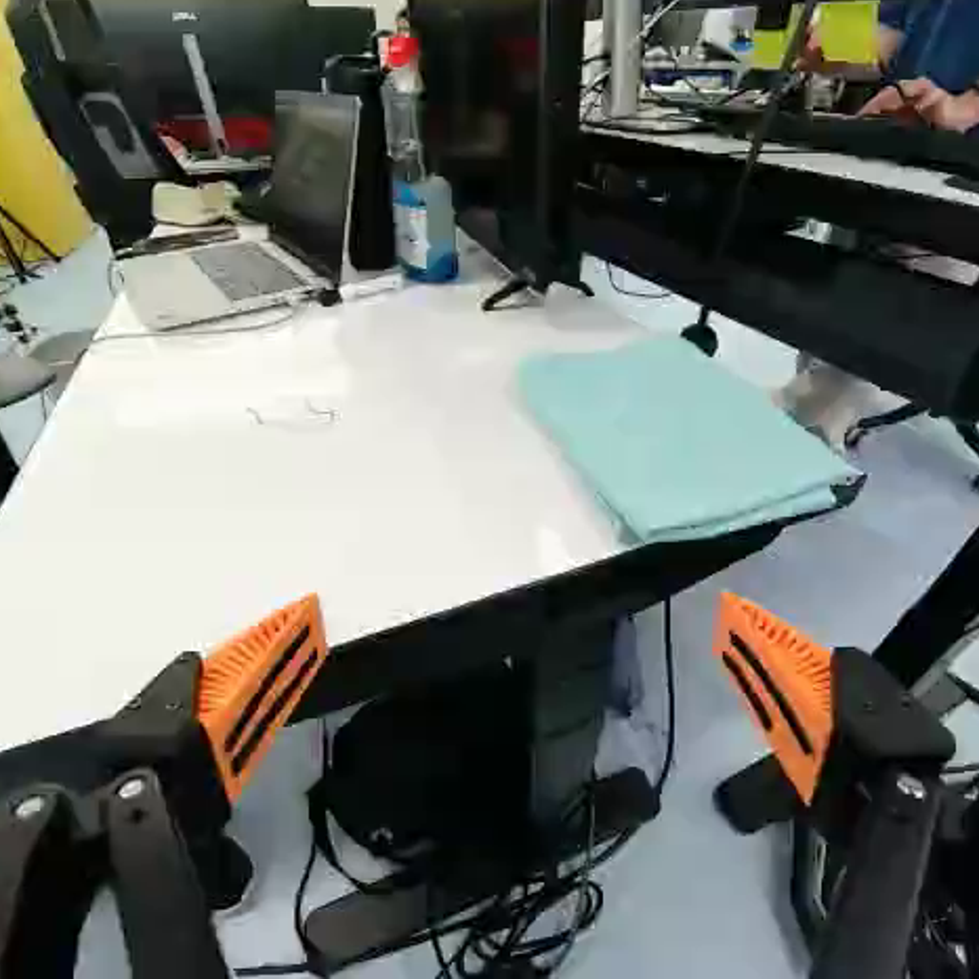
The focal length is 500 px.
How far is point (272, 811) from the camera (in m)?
0.886
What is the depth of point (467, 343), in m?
0.548
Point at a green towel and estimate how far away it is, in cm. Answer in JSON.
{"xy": [683, 448], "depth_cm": 36.9}
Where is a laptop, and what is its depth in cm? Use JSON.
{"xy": [221, 280], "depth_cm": 66.5}
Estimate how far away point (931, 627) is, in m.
0.622
